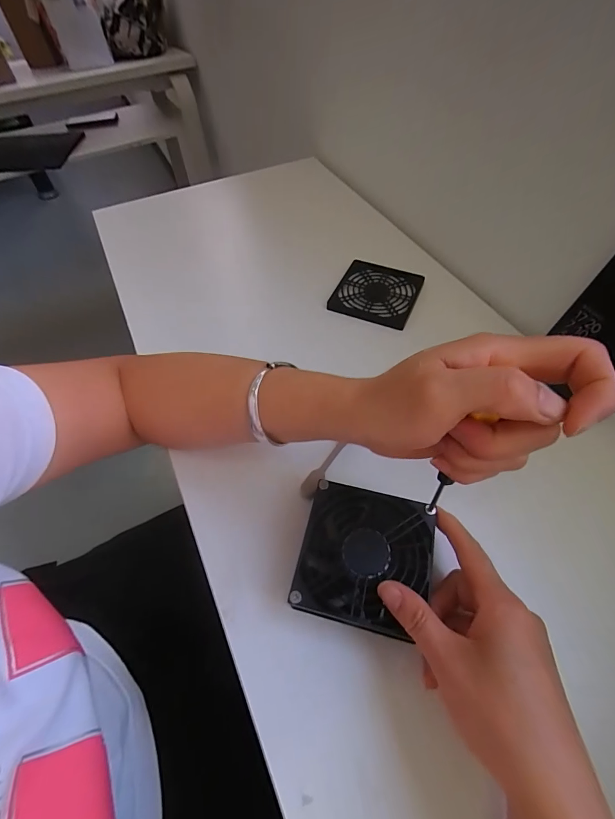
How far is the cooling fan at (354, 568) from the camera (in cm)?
27.6
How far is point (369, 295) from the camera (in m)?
0.461
